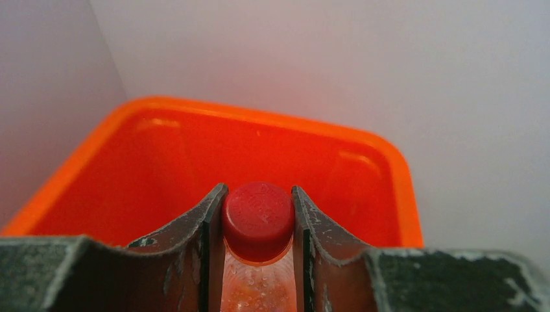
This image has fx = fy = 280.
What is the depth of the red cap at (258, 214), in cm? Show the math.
True size ~ 3.3 cm
Edges: (258, 182), (258, 262)
Size in the image = 262 - 182 = 80 px
Depth = focal length * true size / size in the image = 280 * 3.3 / 80 = 11.6 cm
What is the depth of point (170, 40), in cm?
36.7
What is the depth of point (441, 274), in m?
0.032
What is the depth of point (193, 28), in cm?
34.9
